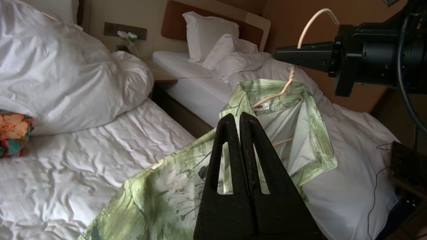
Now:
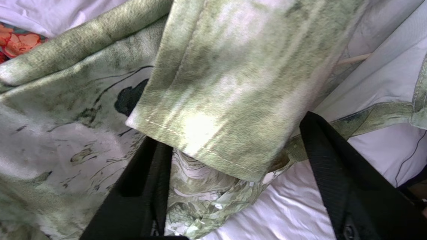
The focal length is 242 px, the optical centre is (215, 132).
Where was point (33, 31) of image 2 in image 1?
[18, 112]
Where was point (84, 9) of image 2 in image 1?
[69, 94]
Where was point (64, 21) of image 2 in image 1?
[50, 103]
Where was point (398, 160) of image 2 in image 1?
[364, 213]
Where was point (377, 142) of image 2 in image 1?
[342, 198]
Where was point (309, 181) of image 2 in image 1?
hidden
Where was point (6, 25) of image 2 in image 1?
out of view
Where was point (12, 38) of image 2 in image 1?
out of view
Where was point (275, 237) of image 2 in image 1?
out of view
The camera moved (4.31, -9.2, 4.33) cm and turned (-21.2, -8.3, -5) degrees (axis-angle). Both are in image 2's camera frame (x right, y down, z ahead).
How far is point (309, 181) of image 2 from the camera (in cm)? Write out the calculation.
Same point in image 1: hidden, so can't triangulate
Depth: about 74.2 cm
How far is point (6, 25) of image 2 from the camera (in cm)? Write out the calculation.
Same point in image 1: out of view, so can't triangulate
Depth: about 65.2 cm
